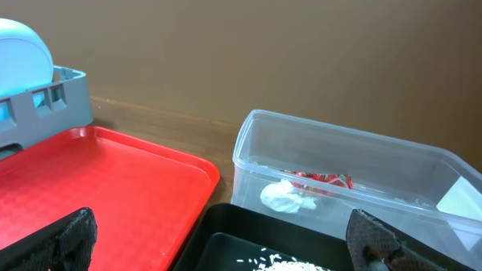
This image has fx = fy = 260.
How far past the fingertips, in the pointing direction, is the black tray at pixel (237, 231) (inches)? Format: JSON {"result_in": 6.6}
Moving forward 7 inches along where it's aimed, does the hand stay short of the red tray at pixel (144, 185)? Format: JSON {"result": true}
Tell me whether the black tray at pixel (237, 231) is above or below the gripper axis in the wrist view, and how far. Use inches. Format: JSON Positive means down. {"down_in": 7.2}
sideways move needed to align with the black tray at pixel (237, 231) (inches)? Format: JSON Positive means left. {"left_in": -0.7}
